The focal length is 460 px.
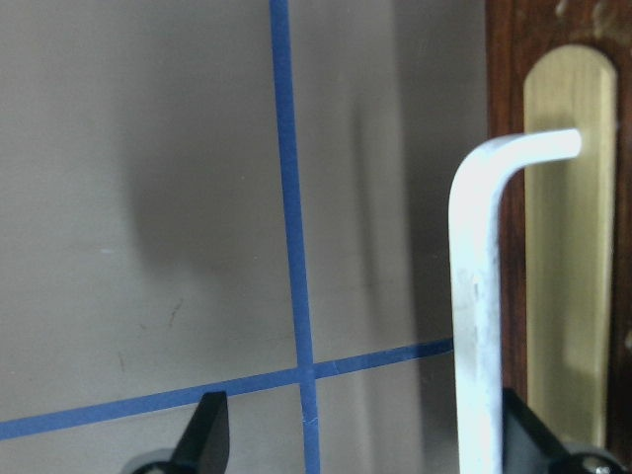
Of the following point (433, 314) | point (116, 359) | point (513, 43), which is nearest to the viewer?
point (513, 43)

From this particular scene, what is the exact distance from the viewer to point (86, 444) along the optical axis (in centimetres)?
24.8

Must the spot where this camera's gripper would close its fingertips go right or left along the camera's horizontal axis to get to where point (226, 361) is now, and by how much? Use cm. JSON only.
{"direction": "left", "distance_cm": 6.5}

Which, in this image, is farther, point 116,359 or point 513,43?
point 116,359

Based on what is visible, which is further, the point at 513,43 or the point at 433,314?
the point at 433,314

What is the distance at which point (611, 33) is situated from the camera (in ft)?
0.44

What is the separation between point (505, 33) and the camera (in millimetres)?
172

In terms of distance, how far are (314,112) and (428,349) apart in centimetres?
16.8

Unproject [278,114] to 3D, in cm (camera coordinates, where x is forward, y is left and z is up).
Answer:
(24.9, 2.2, 6.8)

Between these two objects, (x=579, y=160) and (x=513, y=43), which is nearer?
(x=579, y=160)

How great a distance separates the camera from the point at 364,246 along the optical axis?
276mm

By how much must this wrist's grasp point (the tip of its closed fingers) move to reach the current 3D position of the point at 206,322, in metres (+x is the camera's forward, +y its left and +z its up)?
(0.096, 0.075, 0.011)

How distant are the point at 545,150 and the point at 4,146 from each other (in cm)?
22.9

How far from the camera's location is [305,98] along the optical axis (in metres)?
0.25

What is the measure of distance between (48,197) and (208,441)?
162 millimetres

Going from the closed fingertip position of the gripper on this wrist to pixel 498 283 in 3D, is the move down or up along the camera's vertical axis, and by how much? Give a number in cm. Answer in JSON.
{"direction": "up", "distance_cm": 4.4}

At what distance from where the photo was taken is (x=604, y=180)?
0.14 meters

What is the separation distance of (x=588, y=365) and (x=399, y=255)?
5.73 inches

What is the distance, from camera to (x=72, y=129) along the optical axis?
0.22 metres

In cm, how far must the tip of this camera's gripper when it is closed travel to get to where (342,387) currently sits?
13.2

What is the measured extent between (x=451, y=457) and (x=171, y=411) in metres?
0.20

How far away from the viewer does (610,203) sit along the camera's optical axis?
0.445 feet

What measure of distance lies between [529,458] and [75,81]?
0.24m

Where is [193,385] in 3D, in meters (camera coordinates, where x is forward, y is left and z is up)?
(0.260, 0.071, -0.083)

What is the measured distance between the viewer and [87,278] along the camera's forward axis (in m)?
0.23

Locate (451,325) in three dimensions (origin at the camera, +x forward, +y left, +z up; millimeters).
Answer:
(303, -88, -57)

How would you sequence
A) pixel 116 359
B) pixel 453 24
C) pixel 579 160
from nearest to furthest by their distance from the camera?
pixel 579 160
pixel 116 359
pixel 453 24
